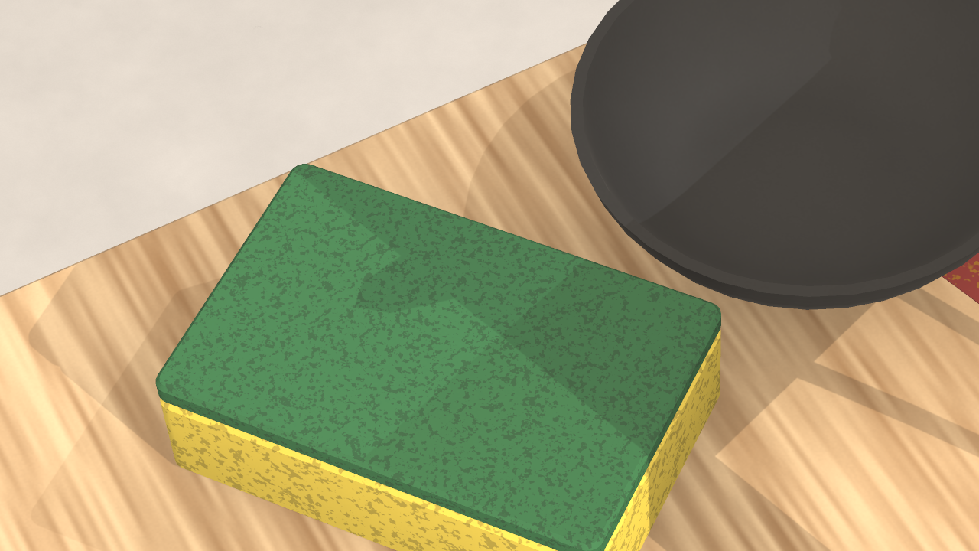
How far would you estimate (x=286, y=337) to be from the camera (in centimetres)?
65.7

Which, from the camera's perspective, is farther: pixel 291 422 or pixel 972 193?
pixel 972 193

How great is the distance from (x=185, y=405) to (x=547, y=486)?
3.35 inches

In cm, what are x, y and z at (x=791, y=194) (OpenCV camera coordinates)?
(7.4, -2.0, 71.2)

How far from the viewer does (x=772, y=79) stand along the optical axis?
0.733m

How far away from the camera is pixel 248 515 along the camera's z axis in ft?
2.195

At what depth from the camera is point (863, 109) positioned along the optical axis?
2.384ft

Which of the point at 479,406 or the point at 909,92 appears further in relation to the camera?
the point at 909,92

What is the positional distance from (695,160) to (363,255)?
9.7 centimetres

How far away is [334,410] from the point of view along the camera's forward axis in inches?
25.36

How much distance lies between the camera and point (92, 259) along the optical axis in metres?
0.717

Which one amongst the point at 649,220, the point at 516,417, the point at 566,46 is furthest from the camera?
the point at 566,46

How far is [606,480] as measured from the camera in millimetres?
629

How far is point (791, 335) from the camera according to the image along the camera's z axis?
27.22 inches

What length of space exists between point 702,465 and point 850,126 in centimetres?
10.5

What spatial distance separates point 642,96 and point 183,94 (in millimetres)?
1208

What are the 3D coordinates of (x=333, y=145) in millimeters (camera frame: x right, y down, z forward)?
(-100, -83, 1870)
